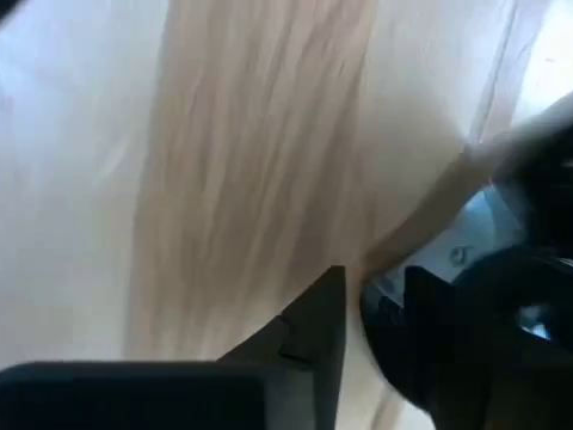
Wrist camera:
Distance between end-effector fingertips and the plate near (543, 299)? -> about 0.074 metres
